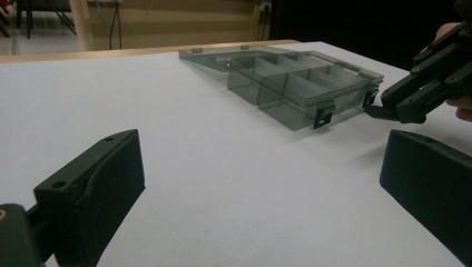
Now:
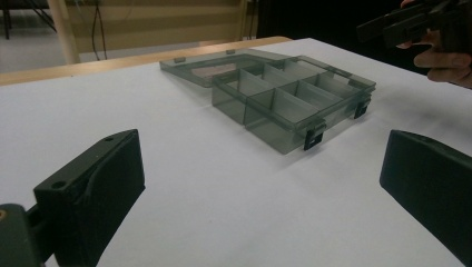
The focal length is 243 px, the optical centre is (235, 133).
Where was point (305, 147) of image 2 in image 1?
[315, 126]
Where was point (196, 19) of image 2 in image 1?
[209, 25]
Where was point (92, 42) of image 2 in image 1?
[110, 42]
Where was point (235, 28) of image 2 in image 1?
[247, 35]
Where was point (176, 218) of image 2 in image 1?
[194, 172]
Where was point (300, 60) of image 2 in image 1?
[311, 55]
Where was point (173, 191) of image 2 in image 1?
[191, 152]
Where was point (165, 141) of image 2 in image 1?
[184, 113]
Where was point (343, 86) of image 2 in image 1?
[352, 76]
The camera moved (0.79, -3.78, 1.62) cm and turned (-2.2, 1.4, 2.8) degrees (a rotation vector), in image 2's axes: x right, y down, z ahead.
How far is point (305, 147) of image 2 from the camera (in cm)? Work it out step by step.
Match in image 1: (315, 126)
Lens distortion: small
Corrected for the turn = (315, 126) rotated by (2.2, -1.4, -2.8) degrees = (308, 113)
Disparity in y = 113 − 147 = -34 px
Pixels from centre = 113 − 133 = -20 px
Depth = (focal length × move down − pixels from centre × move ahead) / disparity = (243 × (-3.78) − (-20) × 1.62) / (-34) = (-918.54 − (-32.4)) / (-34) = -886.14 / (-34) = 26.1 cm
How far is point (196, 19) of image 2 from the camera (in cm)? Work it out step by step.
Match in image 1: (209, 25)
Lens distortion: small
Corrected for the turn = (209, 25) rotated by (2.2, -1.4, -2.8) degrees = (197, 15)
Disparity in y = 15 − 19 = -4 px, too small to triangulate
Depth by eye ≈ 165.6 cm
